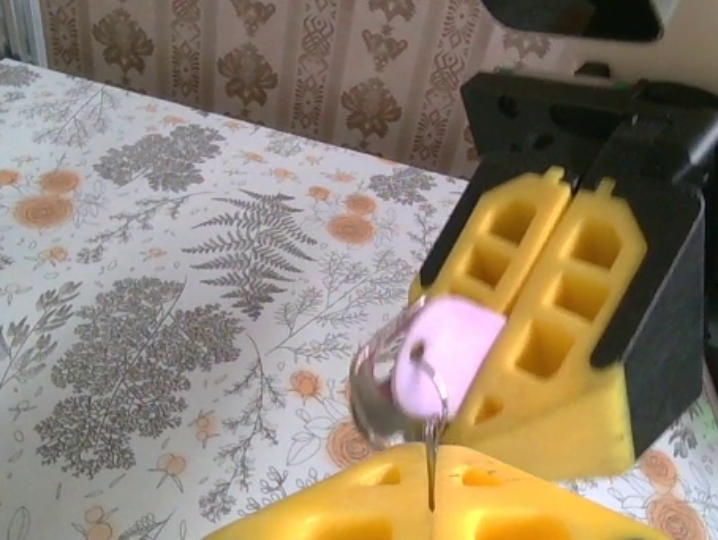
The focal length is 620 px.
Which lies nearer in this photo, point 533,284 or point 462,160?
point 533,284

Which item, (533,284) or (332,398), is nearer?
(533,284)

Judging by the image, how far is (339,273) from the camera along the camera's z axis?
1.627 feet

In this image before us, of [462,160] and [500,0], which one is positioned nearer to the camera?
[500,0]

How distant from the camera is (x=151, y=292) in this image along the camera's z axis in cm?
44.6

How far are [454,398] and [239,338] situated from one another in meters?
0.33

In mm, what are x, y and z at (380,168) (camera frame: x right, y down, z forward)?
(23, -103, 628)

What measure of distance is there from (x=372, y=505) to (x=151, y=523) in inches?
11.47

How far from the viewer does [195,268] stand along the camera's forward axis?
47.2 centimetres

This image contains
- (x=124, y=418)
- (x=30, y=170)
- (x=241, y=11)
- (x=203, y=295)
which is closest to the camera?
(x=124, y=418)

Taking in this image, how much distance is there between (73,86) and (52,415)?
40.8cm

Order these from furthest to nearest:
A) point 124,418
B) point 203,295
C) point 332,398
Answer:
point 203,295
point 332,398
point 124,418

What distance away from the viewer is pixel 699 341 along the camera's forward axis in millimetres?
127

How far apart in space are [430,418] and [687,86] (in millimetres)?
97

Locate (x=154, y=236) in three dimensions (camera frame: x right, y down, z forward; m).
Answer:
(-0.157, -0.026, 0.491)

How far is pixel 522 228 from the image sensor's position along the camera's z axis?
133 millimetres

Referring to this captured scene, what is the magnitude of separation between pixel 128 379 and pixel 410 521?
353 millimetres

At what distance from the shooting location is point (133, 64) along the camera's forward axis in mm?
714

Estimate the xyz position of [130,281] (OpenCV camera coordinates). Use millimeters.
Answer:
(-160, 7, 451)

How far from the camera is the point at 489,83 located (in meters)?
0.16

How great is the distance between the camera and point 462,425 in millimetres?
117

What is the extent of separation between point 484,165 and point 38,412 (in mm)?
319

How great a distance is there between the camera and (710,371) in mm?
452
